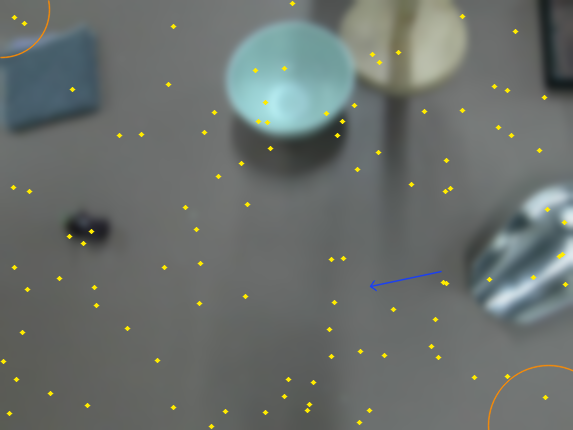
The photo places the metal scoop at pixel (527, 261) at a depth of three hundred ninety-two millimetres.
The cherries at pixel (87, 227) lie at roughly four hundred fifty-four millimetres from the camera.
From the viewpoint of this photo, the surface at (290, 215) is four hundred fifty-four millimetres away.
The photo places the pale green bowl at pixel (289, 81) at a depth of four hundred eighty-seven millimetres.
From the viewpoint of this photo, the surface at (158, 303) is four hundred forty-two millimetres away.
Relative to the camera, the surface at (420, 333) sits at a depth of four hundred eight millimetres.
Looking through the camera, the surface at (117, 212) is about four hundred seventy-six millimetres away.
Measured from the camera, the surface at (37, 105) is five hundred sixteen millimetres away.
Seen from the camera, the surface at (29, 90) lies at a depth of five hundred twenty-four millimetres.
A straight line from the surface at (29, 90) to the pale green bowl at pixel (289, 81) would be three hundred thirty-one millimetres long.
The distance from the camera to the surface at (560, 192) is four hundred one millimetres.
